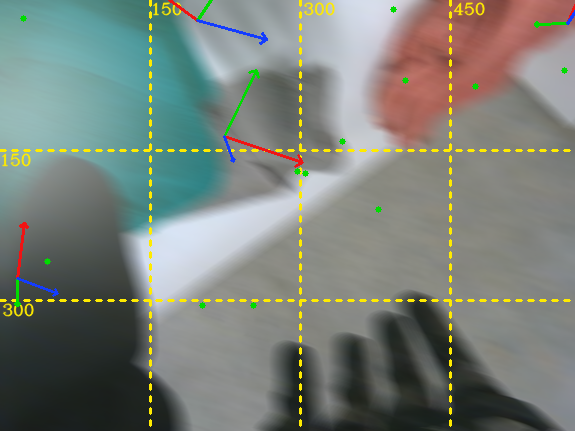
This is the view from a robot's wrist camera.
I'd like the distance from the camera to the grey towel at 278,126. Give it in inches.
Around 13.3 in.

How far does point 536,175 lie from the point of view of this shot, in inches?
Somewhere near 24.2 in.

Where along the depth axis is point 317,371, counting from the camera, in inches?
I'd say 27.1 in.

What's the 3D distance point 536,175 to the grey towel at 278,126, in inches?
About 20.7 in.

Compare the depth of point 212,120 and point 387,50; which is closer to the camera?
That would be point 212,120.

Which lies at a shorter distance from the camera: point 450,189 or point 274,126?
It looks like point 274,126 is nearer.

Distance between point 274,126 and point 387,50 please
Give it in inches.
About 6.1 in.

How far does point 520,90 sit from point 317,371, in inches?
That's roughly 25.8 in.

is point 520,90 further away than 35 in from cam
no

